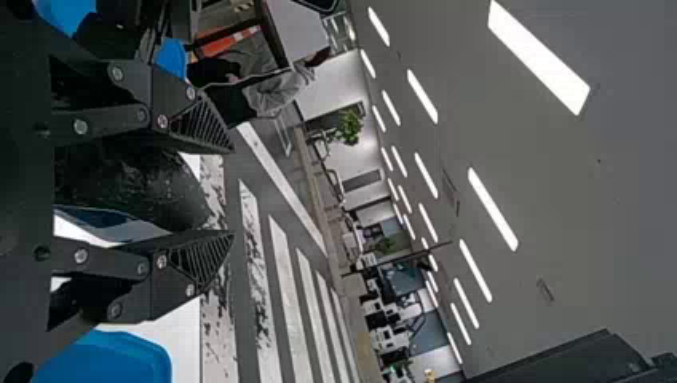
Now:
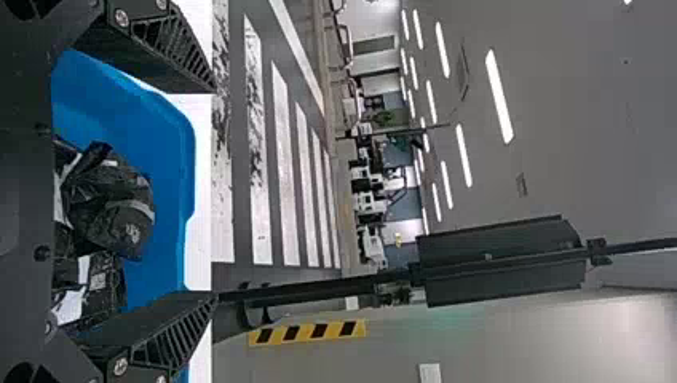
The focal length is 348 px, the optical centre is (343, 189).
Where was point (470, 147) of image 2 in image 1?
[478, 259]
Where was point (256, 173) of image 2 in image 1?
[262, 333]
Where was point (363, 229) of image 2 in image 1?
[388, 370]
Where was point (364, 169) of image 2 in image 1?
[377, 302]
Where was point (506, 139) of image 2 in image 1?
[512, 246]
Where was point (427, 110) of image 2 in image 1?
[425, 231]
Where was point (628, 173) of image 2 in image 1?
[652, 262]
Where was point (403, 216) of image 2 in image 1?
[428, 346]
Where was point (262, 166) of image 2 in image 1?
[268, 324]
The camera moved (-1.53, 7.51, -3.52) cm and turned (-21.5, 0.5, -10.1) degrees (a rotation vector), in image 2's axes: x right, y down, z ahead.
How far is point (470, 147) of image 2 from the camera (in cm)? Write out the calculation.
Match in image 1: (478, 259)
Lens distortion: small
Without the rotation = (478, 259) rotated by (21.5, -0.5, 10.1) degrees = (470, 150)
Shift in y = 150 - 147 = 3 px, too small to triangulate
Depth by eye: about 624.1 cm
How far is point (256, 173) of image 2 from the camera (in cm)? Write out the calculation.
Match in image 1: (262, 333)
Lens distortion: small
Without the rotation = (262, 333) rotated by (21.5, -0.5, 10.1) degrees = (253, 181)
Shift in y = 181 - 173 = 8 px, too small to triangulate
Depth by eye: about 292.7 cm
